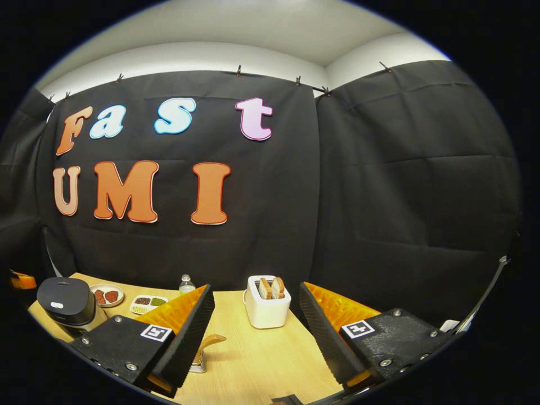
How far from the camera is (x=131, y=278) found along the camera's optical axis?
0.636 meters

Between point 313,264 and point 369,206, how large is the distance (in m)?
0.461

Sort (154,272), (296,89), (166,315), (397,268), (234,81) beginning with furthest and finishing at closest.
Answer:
(296,89) > (234,81) > (154,272) > (397,268) > (166,315)

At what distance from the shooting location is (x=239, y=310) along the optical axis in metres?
0.601

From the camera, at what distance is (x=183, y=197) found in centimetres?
72.8

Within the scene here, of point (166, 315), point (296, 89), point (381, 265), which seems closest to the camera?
point (166, 315)

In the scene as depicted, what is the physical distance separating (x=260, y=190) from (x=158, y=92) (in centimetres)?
83.4

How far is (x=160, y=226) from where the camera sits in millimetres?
694

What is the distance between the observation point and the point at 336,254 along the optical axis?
803 mm

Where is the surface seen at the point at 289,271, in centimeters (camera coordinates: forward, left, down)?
(90.3, -11.4, 41.9)

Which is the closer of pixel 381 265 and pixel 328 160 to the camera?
pixel 381 265

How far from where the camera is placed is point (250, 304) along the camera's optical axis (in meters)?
0.532

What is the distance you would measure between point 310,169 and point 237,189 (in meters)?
0.404

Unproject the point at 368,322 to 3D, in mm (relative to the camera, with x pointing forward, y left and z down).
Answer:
(66, -56, 73)

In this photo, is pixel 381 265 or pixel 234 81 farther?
pixel 234 81

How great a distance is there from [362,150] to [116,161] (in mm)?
1178

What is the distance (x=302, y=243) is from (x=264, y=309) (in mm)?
507

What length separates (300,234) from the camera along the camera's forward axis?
91.3cm

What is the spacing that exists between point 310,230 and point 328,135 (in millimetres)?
616

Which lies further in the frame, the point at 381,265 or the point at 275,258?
the point at 275,258

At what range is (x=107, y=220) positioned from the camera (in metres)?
0.597

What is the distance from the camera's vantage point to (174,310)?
89 millimetres

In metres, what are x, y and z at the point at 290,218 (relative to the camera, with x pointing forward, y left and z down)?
(0.893, -0.103, 0.090)
